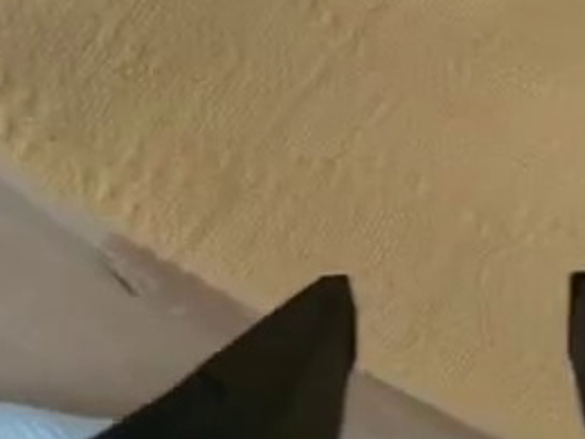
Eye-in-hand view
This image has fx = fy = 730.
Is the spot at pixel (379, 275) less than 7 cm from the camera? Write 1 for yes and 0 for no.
0
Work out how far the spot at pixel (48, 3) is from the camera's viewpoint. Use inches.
The distance between the lens and the spot at pixel (48, 3) is 7.0 in.
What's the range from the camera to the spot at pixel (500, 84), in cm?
From the viewpoint of this photo, the spot at pixel (500, 84) is 17.6 cm away.
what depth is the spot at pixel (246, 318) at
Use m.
The range from the camera to the spot at pixel (246, 318) is 0.187 m.
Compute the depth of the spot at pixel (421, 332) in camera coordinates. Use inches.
The z-distance from the camera to the spot at pixel (421, 332) is 7.3 in.
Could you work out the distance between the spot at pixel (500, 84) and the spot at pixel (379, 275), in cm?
The Euclidean distance from the spot at pixel (500, 84) to the spot at pixel (379, 275) measures 5.7 cm.
